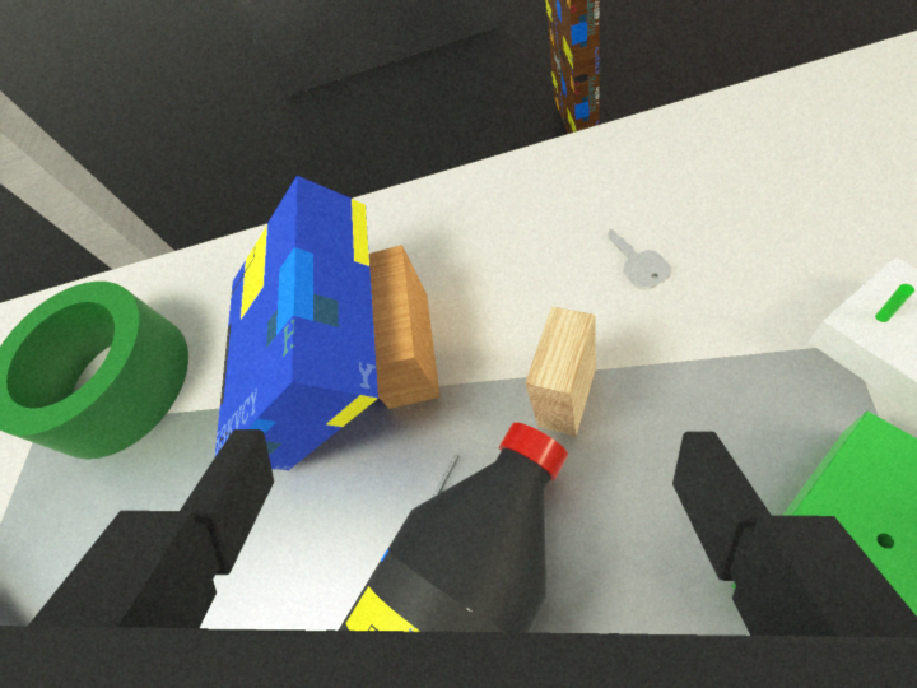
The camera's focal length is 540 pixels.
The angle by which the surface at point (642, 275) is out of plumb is 90°.
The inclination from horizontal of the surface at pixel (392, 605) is 17°.
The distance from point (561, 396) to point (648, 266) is 5.0 inches.
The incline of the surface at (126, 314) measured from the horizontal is 0°.
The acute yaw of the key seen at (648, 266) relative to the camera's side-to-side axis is 63°.
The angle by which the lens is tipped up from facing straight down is 32°.
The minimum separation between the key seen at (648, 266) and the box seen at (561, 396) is 2.3 inches.
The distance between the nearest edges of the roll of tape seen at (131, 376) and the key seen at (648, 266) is 11.8 inches.
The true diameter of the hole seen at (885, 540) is 0.2 inches.
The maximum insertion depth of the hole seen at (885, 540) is 0.5 inches.
